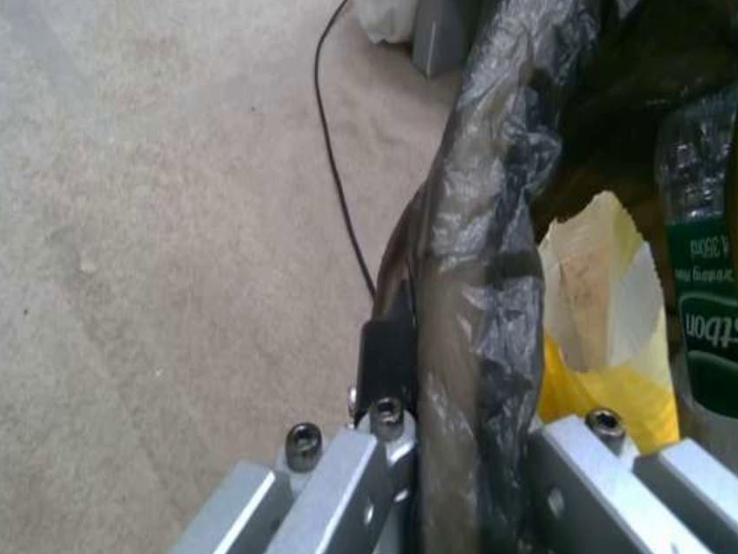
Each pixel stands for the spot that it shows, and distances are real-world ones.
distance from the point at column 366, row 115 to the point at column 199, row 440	0.50 metres
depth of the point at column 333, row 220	0.64 metres
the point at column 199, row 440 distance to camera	0.45 metres
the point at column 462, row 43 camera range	0.83 metres
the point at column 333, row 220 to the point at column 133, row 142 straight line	0.33 metres
